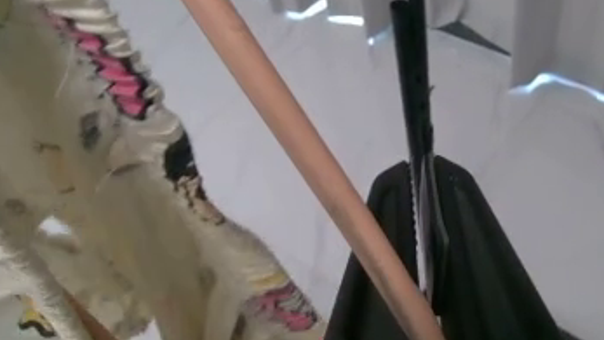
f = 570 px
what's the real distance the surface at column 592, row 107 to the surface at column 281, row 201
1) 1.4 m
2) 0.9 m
2)
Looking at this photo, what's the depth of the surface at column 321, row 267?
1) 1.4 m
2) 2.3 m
1)
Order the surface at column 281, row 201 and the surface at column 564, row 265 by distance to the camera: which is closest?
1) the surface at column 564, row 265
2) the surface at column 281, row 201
1)
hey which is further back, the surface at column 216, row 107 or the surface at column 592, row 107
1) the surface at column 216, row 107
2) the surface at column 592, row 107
1)
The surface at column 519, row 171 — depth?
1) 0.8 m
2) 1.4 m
2)
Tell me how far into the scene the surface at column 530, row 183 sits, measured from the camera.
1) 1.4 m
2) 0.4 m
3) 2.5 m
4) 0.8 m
1)
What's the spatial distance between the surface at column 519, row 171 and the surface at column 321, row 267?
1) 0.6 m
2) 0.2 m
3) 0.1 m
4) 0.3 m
1)
